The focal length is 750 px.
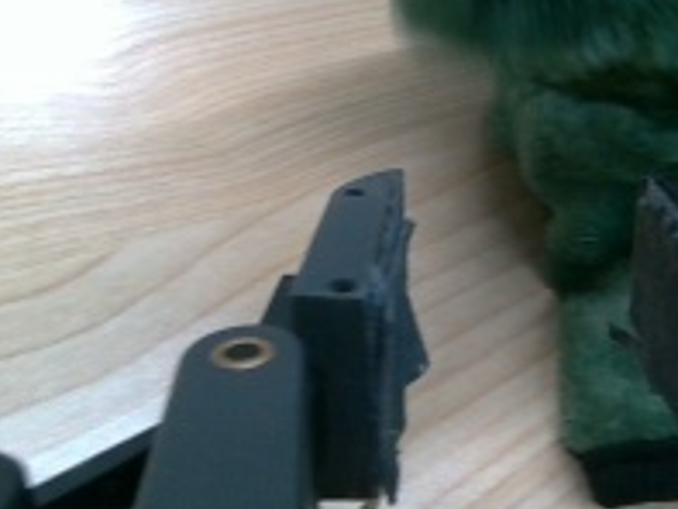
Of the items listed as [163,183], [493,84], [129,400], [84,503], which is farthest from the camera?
[493,84]

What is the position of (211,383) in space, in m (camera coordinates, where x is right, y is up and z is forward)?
(-0.011, -0.012, 0.072)

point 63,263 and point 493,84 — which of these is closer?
point 63,263

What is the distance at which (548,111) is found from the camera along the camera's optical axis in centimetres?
14.8

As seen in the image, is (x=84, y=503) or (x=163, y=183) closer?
(x=84, y=503)

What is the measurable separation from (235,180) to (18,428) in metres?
0.061

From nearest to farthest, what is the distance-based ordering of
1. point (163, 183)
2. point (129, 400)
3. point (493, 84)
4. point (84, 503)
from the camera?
point (84, 503) < point (129, 400) < point (163, 183) < point (493, 84)

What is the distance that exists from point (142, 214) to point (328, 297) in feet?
0.263

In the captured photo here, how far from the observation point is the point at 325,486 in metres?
0.083

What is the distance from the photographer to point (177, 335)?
0.135m

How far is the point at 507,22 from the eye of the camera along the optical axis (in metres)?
0.138

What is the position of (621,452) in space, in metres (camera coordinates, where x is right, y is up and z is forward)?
(0.052, -0.036, 0.133)

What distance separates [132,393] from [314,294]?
2.43 inches

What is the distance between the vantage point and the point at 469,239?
0.541 ft

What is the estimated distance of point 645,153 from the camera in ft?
0.449

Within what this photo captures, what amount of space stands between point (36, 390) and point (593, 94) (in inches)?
4.42

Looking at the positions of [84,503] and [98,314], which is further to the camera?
[98,314]

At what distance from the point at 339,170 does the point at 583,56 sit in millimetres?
59

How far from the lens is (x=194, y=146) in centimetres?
16.0

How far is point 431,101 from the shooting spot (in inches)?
7.40

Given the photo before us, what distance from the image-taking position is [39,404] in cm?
12.3

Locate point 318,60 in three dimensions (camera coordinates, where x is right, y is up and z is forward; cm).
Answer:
(-0.5, 4.8, 18.6)
